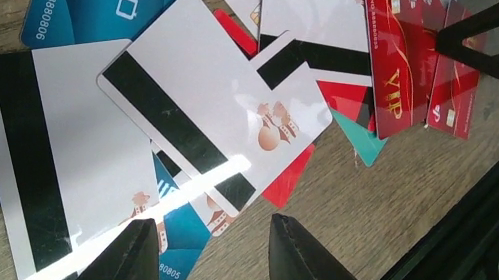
(1) Should the end effector go left or right so it's aligned with the red VIP card at pixel (455, 84)?
Solution: Right, I think.
(2) What planar nudge makes the fingers point straight at the white card at pixel (184, 82)? Round it.
Solution: 1 cm left and 1 cm up, roughly.
(3) Ignoring left-right and up-down, how far ahead of the fingers along the gripper's axis is the white card at pixel (184, 82)? Round it.
Solution: Around 7 cm forward.
(4) Determine if the end effector, advanced 10 cm along its pointing direction, would still be short of the red VIP card at pixel (455, 84). Yes or no?
Solution: Yes
